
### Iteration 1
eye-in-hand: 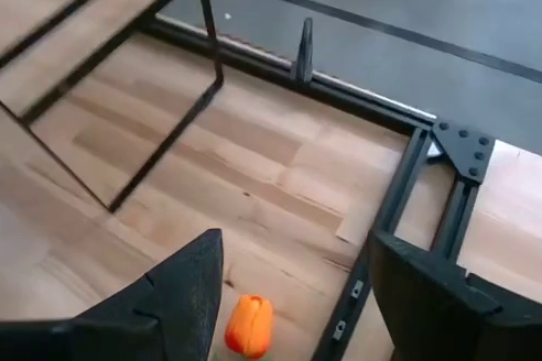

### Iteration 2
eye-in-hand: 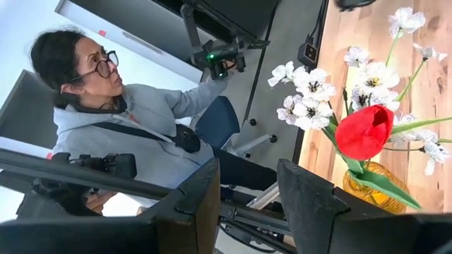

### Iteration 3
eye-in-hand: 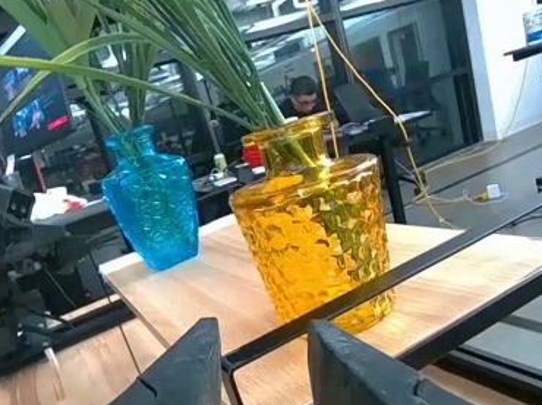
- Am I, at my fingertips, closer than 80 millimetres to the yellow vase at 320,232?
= No.
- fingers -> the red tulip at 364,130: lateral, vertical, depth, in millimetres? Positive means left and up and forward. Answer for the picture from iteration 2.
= [-69, +6, +32]
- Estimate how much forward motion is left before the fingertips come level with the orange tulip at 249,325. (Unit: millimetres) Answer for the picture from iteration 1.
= 116
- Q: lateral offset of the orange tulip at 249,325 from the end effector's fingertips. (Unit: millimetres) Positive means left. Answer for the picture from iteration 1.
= +25
